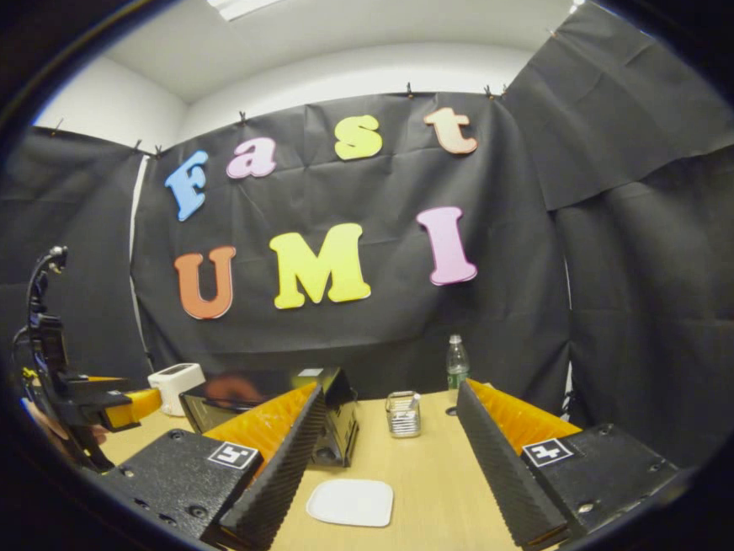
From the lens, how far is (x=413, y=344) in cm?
85.8

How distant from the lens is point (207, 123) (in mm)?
1090

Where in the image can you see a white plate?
(351, 503)

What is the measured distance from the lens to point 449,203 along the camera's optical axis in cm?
89.4

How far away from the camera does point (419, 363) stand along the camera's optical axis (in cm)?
85.2

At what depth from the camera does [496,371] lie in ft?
2.795

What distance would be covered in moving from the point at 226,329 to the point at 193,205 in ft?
1.942

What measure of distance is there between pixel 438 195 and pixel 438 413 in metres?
0.799

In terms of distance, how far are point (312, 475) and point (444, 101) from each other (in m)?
1.527

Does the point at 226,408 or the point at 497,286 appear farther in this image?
the point at 497,286

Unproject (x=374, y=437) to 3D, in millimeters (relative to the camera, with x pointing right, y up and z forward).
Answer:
(12, -451, 558)

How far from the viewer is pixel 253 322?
875 millimetres

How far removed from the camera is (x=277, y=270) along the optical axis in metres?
0.902

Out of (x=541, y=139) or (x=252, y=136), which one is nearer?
(x=541, y=139)

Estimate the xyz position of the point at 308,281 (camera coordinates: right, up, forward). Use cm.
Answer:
(-19.5, -2.3, 89.0)

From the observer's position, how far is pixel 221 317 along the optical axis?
87.7 cm

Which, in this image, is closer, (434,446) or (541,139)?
(434,446)

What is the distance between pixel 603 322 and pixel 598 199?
1.505 feet
